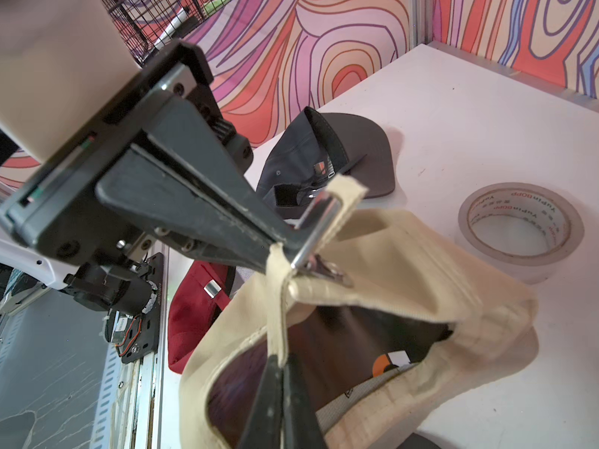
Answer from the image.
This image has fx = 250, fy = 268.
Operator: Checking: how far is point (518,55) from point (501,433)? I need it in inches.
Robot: 20.9
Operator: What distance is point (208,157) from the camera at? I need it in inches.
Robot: 3.8
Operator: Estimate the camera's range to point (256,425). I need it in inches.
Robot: 2.5
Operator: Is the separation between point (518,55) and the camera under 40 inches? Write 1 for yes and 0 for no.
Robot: 1
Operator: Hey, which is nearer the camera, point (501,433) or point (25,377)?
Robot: point (501,433)
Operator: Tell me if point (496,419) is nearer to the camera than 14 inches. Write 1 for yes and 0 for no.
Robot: 1
